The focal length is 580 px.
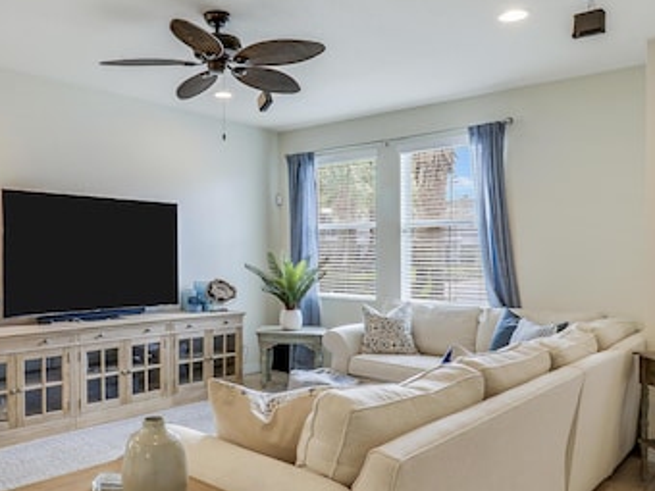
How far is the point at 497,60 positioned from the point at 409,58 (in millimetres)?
646

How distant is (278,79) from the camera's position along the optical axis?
3.46 m

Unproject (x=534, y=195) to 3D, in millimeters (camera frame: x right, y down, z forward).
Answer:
(1633, -397, 5085)

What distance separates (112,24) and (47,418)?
8.91 ft

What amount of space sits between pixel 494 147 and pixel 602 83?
85cm

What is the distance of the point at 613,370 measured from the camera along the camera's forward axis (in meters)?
3.38

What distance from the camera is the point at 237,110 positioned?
18.6 feet

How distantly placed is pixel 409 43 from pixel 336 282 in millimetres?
2876

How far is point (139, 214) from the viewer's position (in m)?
4.85

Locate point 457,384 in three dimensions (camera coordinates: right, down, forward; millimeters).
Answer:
(451, 503, 2173)

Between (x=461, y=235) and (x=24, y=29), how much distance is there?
12.9 feet

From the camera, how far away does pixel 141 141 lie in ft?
16.8

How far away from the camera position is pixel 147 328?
455cm

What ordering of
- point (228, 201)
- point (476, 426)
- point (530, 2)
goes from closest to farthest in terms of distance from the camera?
point (476, 426) < point (530, 2) < point (228, 201)

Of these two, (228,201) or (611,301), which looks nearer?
(611,301)

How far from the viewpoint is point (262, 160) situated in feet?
21.3

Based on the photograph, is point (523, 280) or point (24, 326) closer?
point (24, 326)

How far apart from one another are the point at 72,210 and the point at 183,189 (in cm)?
137

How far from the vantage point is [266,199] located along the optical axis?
21.4 feet

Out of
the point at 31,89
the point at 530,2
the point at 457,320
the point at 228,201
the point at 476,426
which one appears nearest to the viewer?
the point at 476,426

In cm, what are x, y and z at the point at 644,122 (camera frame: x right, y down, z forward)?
(223, -88, 467)

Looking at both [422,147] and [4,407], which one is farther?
[422,147]

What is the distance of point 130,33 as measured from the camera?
11.6ft
